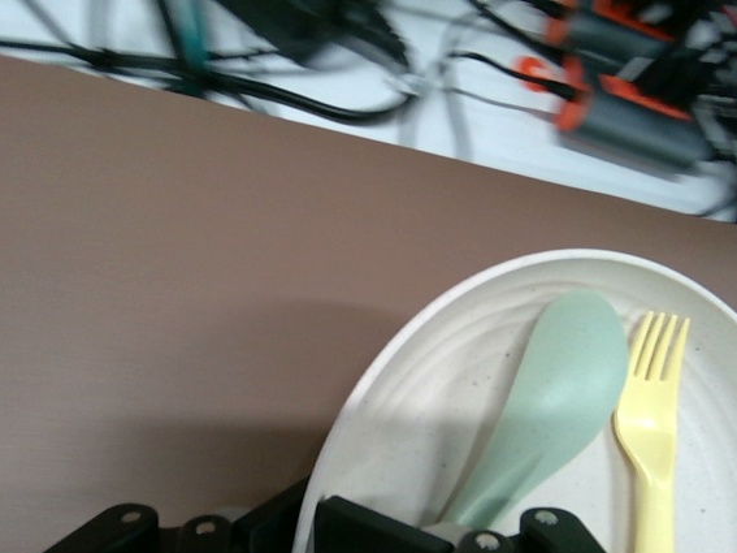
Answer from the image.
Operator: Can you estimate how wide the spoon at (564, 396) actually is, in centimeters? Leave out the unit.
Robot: 3.0
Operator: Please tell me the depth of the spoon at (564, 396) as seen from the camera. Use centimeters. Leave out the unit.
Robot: 15.8
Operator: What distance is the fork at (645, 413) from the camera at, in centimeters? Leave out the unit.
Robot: 17.2
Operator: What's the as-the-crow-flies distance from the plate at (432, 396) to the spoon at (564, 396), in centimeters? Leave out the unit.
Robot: 4.2
